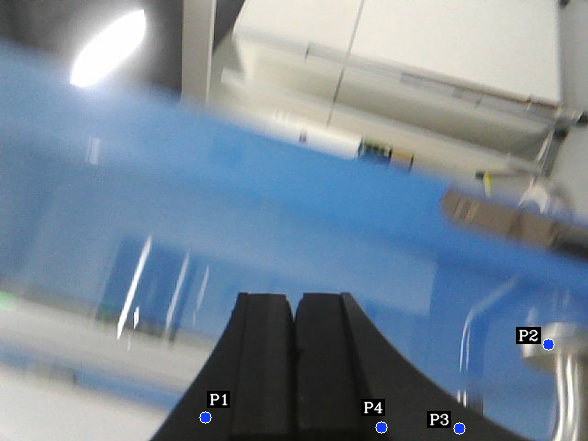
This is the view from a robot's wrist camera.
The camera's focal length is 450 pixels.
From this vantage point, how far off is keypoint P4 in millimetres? 67
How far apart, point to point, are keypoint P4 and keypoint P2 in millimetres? 214
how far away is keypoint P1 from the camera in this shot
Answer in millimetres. 72
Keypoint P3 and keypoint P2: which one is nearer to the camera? keypoint P3
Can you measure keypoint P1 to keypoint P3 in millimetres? 38
